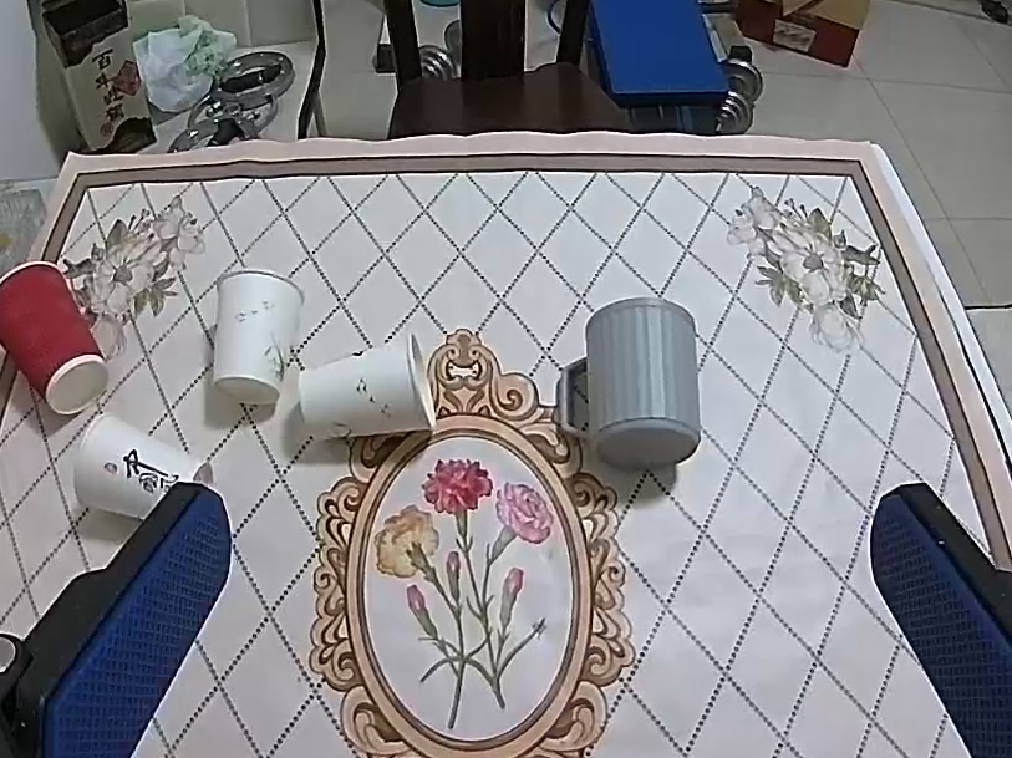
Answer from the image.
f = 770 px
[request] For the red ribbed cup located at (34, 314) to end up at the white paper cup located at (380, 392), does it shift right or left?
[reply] right
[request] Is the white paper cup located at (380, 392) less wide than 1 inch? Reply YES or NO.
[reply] NO
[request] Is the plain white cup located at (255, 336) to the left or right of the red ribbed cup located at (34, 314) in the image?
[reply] right
